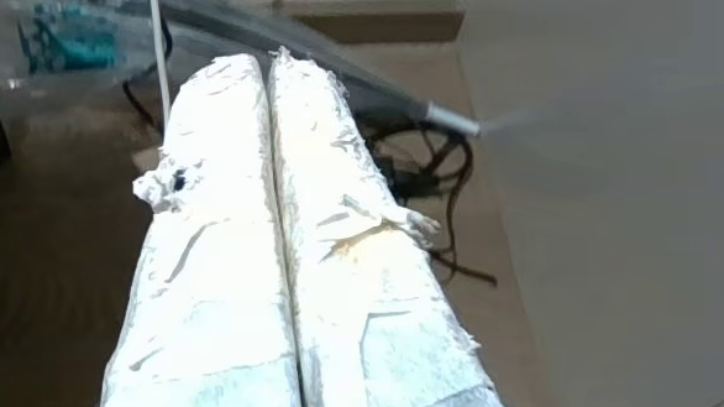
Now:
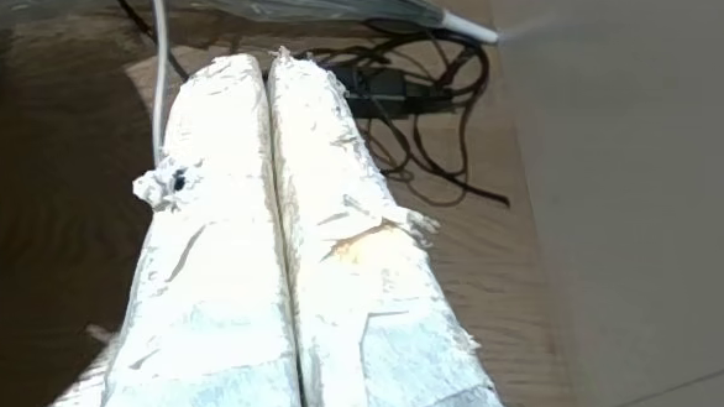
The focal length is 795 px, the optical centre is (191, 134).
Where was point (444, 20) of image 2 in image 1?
[428, 112]
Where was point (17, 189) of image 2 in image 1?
[27, 268]
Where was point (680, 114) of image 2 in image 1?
[639, 181]
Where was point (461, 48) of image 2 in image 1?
[446, 139]
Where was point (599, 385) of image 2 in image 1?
out of view
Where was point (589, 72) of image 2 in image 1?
[561, 152]
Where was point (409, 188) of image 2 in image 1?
hidden
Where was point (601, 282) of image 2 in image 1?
[583, 350]
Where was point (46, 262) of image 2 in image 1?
[53, 338]
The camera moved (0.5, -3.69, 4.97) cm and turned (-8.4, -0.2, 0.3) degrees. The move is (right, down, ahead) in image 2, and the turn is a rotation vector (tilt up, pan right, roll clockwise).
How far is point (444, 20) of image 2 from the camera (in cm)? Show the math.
Match in image 1: (428, 112)
Lens distortion: small
Corrected for the turn = (428, 112) rotated by (8.4, 0.2, -0.3) degrees = (434, -7)
Shift in y = -7 − 20 = -27 px
Pixels from centre = -7 − 134 = -141 px
Depth = (focal length × move down − pixels from centre × move ahead) ÷ shift = (795 × (-3.69) − (-141) × 4.97) ÷ (-27) = (-2933.55 − (-700.77)) ÷ (-27) = -2232.78 ÷ (-27) = 82.7 cm
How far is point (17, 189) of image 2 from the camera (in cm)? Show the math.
Match in image 1: (27, 268)
Lens distortion: small
Corrected for the turn = (27, 268) rotated by (8.4, 0.2, -0.3) degrees = (33, 151)
Shift in y = 151 − 189 = -38 px
Pixels from centre = 151 − 134 = 17 px
Depth = (focal length × move down − pixels from centre × move ahead) ÷ shift = (795 × (-3.69) − 17 × 4.97) ÷ (-38) = (-2933.55 − 84.49) ÷ (-38) = -3018.04 ÷ (-38) = 79.4 cm
